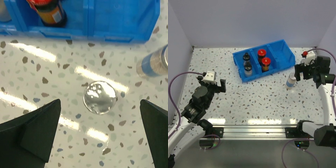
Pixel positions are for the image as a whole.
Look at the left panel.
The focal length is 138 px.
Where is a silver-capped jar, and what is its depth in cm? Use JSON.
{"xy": [99, 97], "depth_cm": 23.4}
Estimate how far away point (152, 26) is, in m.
0.309
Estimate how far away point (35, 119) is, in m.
0.095
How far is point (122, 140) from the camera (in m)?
0.386
